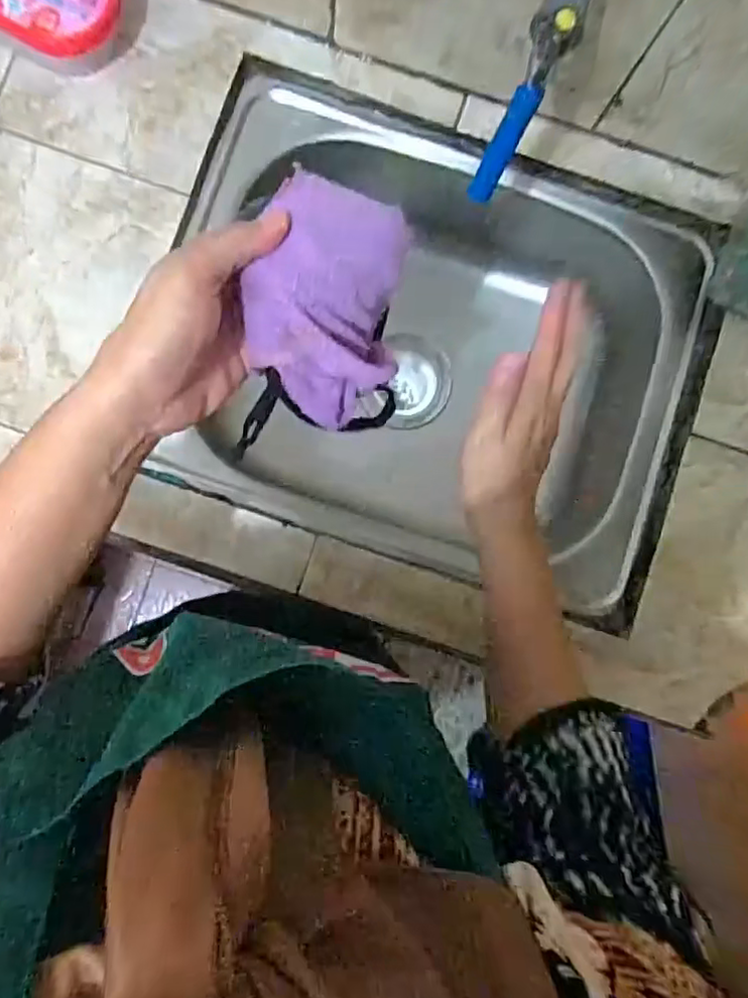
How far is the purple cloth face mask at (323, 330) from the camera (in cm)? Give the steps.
Endpoints: (397, 208), (240, 454)
Physical size ≈ 16.1 cm
Size in pixels = √((397 - 240)² + (454 - 208)²) = 292 px
Focal length ≈ 630 px
Distance from the camera = focal length · physical size / size in pixels = 630 · 16.1 / 292 = 34.7 cm
